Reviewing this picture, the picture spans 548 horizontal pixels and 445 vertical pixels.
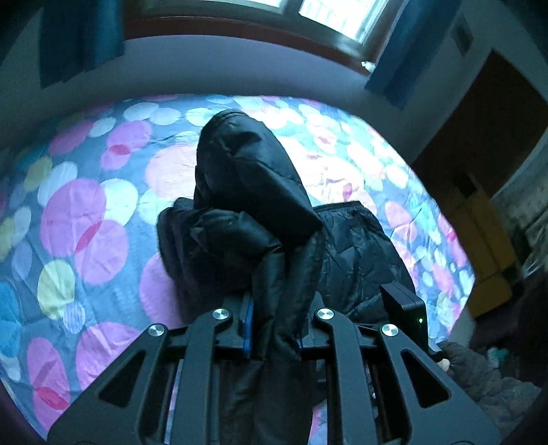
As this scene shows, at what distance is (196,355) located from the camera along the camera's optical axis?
5.4cm

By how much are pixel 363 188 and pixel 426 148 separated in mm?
2024

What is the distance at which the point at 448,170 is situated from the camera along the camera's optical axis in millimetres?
1494

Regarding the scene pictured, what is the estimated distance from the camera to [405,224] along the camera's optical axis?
53.8 centimetres

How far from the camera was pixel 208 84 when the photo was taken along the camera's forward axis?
612 millimetres

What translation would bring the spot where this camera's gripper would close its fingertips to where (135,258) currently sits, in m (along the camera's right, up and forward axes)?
(-0.205, -0.019, 0.135)

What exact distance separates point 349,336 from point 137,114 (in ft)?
2.093

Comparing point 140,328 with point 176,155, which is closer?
point 140,328

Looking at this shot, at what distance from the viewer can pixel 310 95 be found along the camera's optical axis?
847 mm

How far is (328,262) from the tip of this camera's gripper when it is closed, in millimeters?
220

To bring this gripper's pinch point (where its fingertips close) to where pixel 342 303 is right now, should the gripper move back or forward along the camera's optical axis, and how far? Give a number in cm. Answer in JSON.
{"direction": "forward", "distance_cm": 16.9}

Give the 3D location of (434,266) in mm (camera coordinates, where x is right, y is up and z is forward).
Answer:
(470, -128, 477)

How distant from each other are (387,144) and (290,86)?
507 millimetres

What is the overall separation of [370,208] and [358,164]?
182 mm

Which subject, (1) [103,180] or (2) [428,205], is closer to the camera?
(1) [103,180]

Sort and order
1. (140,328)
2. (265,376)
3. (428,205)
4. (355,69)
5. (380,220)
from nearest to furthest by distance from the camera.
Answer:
(265,376)
(140,328)
(380,220)
(428,205)
(355,69)

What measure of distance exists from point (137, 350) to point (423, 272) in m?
0.600

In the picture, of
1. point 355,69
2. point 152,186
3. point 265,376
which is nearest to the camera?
point 265,376

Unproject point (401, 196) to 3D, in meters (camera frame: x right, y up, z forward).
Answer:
(0.428, 0.087, 0.615)

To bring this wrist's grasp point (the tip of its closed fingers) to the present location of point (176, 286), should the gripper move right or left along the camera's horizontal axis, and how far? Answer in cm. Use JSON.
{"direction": "left", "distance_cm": 13.6}

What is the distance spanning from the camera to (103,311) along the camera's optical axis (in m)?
0.202

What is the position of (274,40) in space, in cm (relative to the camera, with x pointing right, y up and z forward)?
(0.5, 67.2, 56.8)

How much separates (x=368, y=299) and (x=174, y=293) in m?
0.299

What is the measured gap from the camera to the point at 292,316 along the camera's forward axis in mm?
79

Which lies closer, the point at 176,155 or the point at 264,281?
the point at 264,281

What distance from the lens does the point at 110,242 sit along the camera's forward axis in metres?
0.262

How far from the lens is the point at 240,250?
0.097 meters
